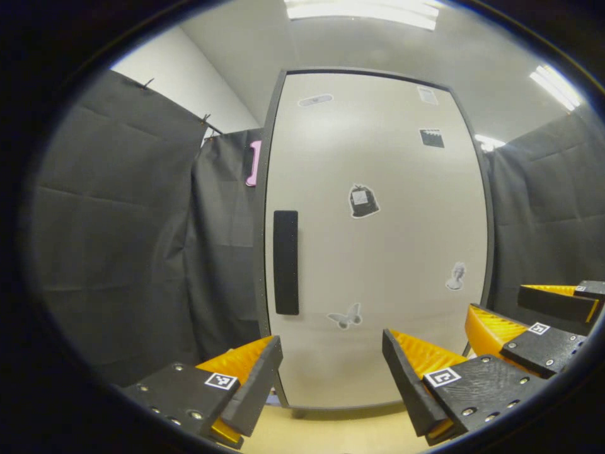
What's the distance to the spot at <153, 220> from the camera position (centimeters)? Just the number.
Answer:
78.2
Between the spot at <220, 132> and the spot at <289, 304>, what's closest to the camera?
Answer:
spot at <289, 304>
How far off is the spot at <372, 251> from whoever took this picture (centimeters)? Just the number.
Answer:
24.9
Assess if the spot at <351, 334> is at a larger distance from the camera than the spot at <246, 348>.
Answer:
yes
